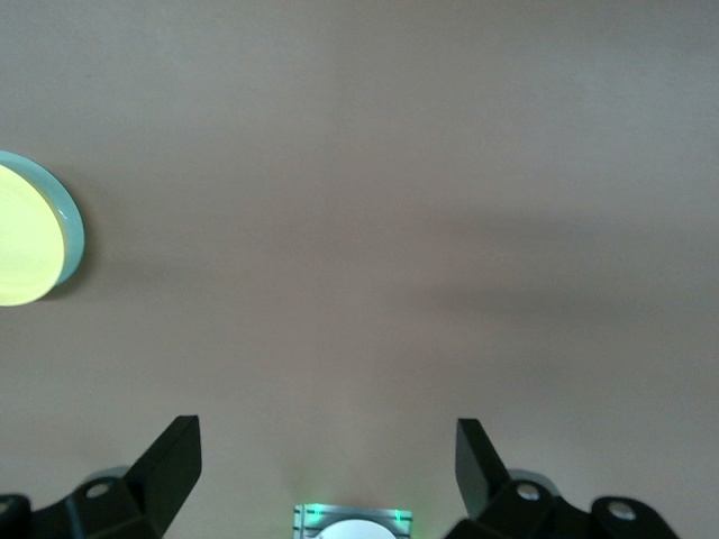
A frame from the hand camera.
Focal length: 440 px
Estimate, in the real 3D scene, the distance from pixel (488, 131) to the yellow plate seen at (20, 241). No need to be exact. 59 cm.
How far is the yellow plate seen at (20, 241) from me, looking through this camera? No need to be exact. 53 cm.
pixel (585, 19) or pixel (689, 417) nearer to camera Pixel (585, 19).
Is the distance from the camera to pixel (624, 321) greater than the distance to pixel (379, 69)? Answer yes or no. Yes.
